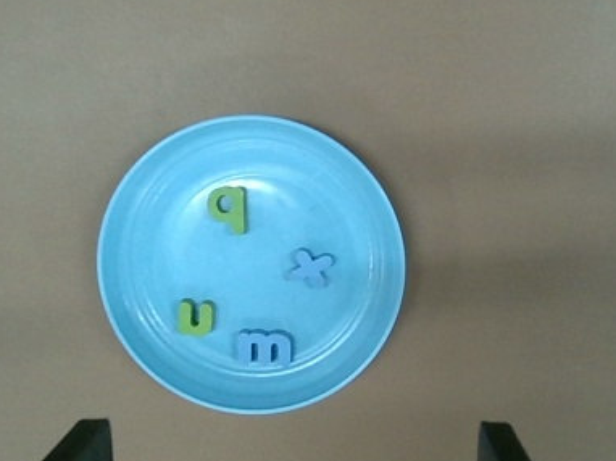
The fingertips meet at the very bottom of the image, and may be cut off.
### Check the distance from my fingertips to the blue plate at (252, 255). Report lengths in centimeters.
26.8

